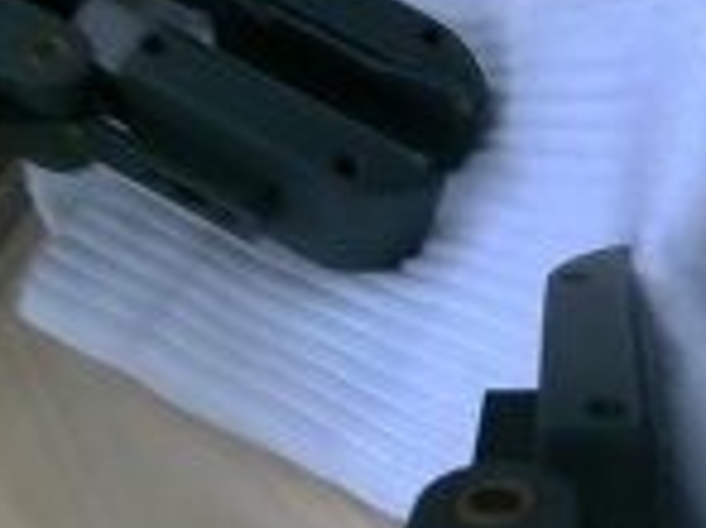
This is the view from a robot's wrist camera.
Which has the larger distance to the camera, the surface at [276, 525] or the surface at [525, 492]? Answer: The surface at [276, 525]
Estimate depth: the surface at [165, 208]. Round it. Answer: Roughly 18 centimeters
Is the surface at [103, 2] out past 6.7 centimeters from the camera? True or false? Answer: True
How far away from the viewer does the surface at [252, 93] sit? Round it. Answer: Roughly 13 centimeters
